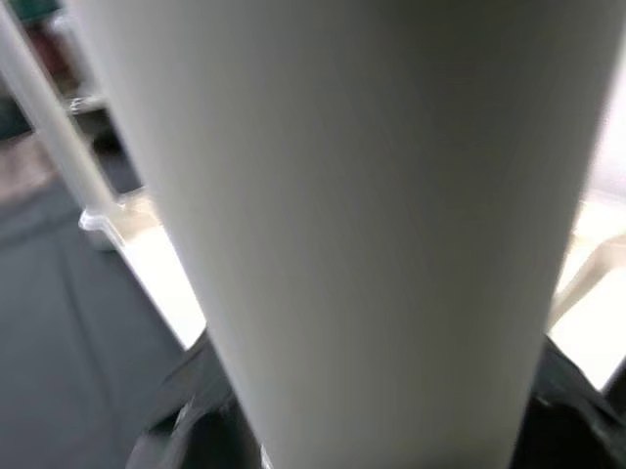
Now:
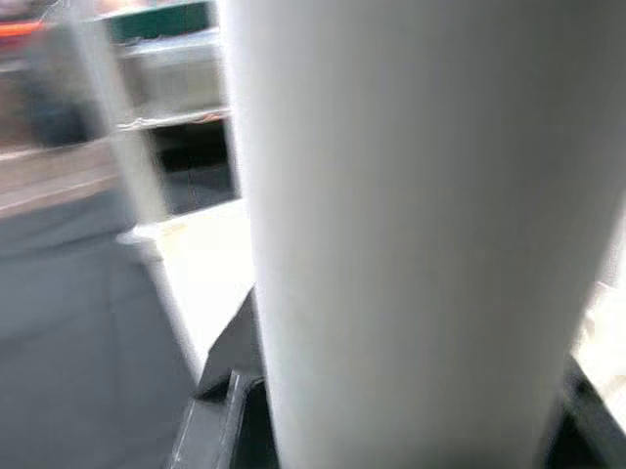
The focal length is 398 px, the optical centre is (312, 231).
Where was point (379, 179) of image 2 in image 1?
out of view
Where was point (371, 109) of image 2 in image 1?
out of view
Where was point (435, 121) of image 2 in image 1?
out of view
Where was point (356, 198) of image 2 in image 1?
out of view
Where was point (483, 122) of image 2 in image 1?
out of view
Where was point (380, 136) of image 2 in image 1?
out of view
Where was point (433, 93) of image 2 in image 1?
out of view
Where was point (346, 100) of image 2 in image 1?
out of view
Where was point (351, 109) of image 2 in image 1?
out of view
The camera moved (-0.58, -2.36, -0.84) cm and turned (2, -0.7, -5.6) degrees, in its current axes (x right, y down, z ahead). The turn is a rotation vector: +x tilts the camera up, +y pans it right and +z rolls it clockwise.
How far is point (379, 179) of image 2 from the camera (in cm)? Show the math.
Match in image 1: out of view, so can't triangulate
Depth ≈ 3.9 cm
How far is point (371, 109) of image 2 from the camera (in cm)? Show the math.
Match in image 1: out of view, so can't triangulate
Depth ≈ 3.6 cm
